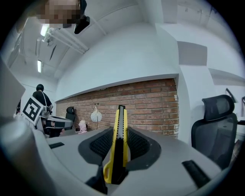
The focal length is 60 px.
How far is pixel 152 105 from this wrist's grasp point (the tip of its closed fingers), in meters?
0.580

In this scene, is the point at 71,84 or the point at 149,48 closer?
the point at 149,48

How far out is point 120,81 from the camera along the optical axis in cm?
62.6

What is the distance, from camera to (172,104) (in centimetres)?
49.0

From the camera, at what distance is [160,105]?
54.2 cm

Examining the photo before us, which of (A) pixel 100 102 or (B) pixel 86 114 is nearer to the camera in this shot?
(A) pixel 100 102

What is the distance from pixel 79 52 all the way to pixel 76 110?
1759 mm

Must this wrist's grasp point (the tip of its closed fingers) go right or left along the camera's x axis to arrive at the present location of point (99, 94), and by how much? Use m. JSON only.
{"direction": "left", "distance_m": 0.360}

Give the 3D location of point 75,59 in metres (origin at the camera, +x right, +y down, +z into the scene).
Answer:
(-1.699, -1.450, 1.596)

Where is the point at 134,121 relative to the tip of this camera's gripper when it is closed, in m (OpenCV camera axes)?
(0.157, 0.208, 0.517)

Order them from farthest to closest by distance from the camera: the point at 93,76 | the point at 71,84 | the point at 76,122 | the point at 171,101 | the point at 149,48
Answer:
1. the point at 71,84
2. the point at 76,122
3. the point at 93,76
4. the point at 149,48
5. the point at 171,101

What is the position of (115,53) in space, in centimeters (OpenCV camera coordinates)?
(-8.3, -66.8, 73.6)

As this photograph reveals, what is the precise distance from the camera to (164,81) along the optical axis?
1.808 ft

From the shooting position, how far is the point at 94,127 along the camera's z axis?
84.8 centimetres

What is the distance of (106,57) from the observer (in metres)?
0.810

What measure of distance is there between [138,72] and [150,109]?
0.407m

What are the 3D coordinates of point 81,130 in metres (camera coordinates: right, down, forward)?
(-0.598, 0.492, 0.717)

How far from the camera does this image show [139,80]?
58.9 cm

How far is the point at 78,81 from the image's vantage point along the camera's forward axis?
3.512 feet

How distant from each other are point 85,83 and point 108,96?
1.690 feet

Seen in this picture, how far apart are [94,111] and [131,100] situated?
451mm

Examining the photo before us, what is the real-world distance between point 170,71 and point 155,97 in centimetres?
30.0

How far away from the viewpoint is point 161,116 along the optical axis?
1.688 feet

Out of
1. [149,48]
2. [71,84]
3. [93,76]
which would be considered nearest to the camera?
[149,48]

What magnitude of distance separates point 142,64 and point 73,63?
8.753ft

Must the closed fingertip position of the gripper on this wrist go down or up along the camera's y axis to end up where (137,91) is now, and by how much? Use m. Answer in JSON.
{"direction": "up", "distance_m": 0.139}
